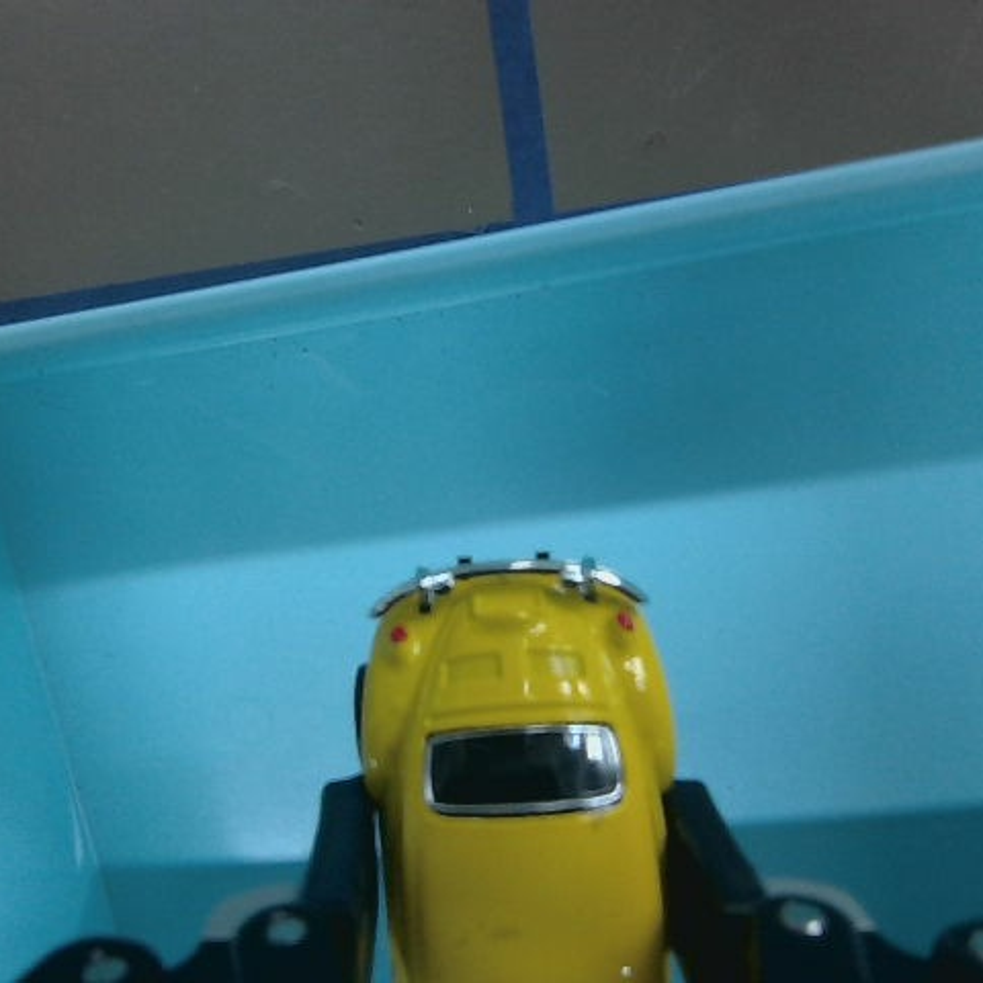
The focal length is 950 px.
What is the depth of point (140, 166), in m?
0.260
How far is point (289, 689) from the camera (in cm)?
28.5
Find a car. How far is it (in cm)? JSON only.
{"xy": [515, 715], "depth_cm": 13.7}
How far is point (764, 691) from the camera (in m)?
0.264
